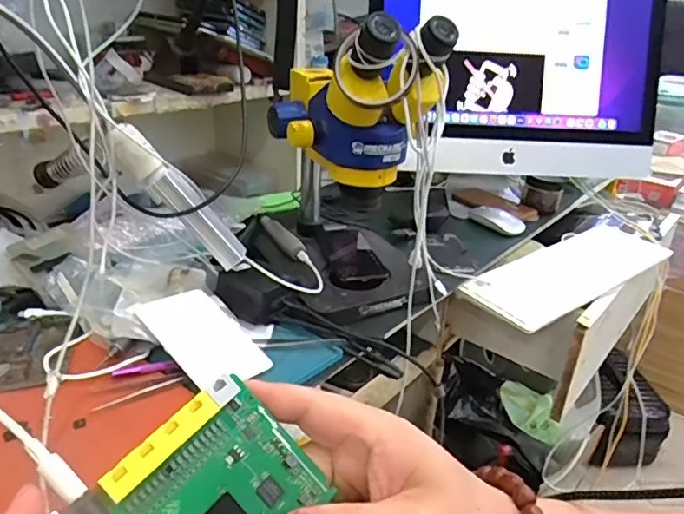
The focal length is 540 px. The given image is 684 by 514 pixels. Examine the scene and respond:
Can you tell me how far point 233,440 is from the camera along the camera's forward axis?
0.260m

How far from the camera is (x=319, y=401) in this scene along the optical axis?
273mm

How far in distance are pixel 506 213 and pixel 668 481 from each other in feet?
3.377

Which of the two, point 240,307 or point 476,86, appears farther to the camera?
point 476,86

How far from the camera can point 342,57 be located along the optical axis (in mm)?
570

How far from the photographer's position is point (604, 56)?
99.1 cm

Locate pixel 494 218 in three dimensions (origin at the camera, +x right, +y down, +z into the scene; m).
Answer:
(0.289, -0.073, 1.023)

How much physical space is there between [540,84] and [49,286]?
0.921 metres

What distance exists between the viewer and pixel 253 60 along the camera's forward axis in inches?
35.02

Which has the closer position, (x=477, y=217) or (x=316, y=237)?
(x=316, y=237)

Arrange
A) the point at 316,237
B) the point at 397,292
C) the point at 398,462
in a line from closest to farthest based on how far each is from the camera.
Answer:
the point at 398,462
the point at 397,292
the point at 316,237

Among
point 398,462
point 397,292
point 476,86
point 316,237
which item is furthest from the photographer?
point 476,86

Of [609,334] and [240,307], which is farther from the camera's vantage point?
[609,334]

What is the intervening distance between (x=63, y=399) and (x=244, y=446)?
0.334 metres

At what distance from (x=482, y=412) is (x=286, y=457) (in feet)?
3.579

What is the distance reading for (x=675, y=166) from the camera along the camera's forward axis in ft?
5.861

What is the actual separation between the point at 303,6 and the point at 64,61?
483 mm

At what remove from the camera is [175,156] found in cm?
113.3

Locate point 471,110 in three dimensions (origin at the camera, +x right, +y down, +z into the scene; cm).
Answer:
(24.2, -27.2, 100.5)

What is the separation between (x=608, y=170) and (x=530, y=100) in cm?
20.1

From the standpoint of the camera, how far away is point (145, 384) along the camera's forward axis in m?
0.545

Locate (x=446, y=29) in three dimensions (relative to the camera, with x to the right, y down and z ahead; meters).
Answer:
(0.109, -0.237, 0.563)

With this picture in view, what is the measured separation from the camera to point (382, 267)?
78.8cm
